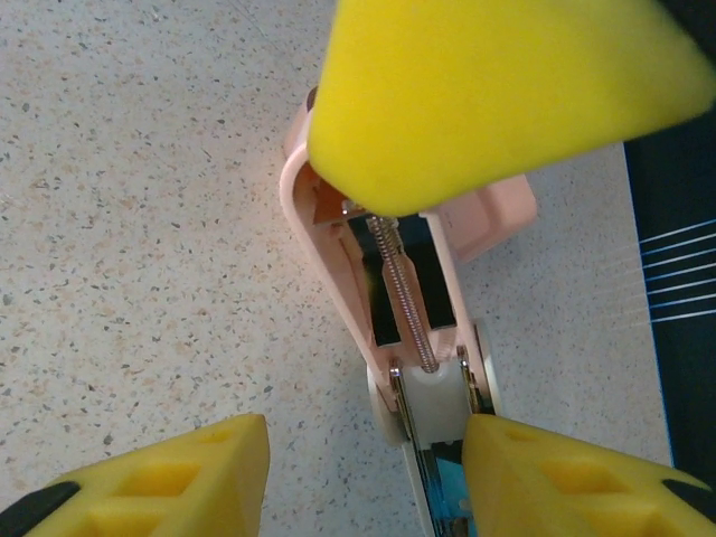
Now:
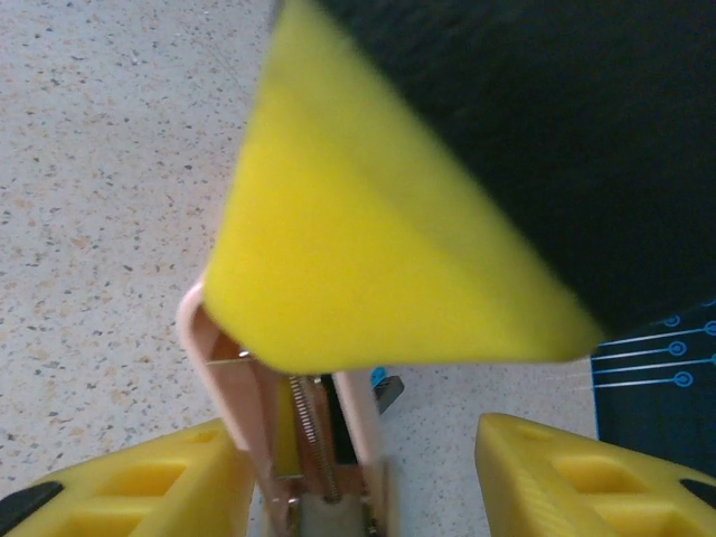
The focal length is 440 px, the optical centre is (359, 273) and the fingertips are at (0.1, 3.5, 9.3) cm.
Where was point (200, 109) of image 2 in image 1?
[226, 61]
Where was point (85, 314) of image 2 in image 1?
[141, 272]
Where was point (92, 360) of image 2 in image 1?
[153, 315]
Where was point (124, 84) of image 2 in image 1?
[149, 42]
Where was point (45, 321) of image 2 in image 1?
[106, 280]
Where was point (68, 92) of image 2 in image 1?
[97, 54]
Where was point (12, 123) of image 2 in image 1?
[49, 90]
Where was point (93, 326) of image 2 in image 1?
[150, 282]
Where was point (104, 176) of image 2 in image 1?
[142, 136]
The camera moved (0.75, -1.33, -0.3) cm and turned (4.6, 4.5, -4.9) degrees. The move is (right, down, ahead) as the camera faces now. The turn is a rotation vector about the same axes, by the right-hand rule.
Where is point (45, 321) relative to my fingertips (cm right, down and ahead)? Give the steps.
Same point in image 1: (106, 280)
Lens distortion: small
Without the rotation = (106, 280) rotated by (-4.6, -4.5, 4.9) degrees = (56, 292)
Parallax in y = 292 - 321 = -29 px
Pixels from centre = 292 - 273 = 19 px
Depth = (focal length * move down - pixels from centre * move ahead) / parallax = (440 * (-1.33) - 19 * (-0.3)) / (-29) = (-585.2 - (-5.7)) / (-29) = -579.5 / (-29) = 20.0 cm
Right of the camera: about -14.5 cm
Down from the camera: about 2.2 cm
From the fingertips = (right, down, depth) - fingertips = (-14.5, 2.2, 20.0) - (0.1, 3.5, 9.3) = (-14.6, -1.3, 10.7) cm
Between the fingers? no
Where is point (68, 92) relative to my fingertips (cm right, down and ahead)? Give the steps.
Same point in image 1: (97, 54)
Lens distortion: small
Without the rotation = (97, 54) rotated by (-4.6, -4.5, 4.9) degrees = (78, 64)
Parallax in y = 64 - 92 = -28 px
Pixels from centre = 64 - 273 = -209 px
Depth = (focal length * move down - pixels from centre * move ahead) / parallax = (440 * (-1.33) - (-209) * (-0.3)) / (-28) = (-585.2 - 62.7) / (-28) = -647.9 / (-28) = 23.1 cm
Right of the camera: about -15.5 cm
Down from the camera: about -9.6 cm
From the fingertips = (right, down, depth) - fingertips = (-15.5, -9.6, 23.1) - (0.1, 3.5, 9.3) = (-15.6, -13.1, 13.8) cm
Between the fingers? no
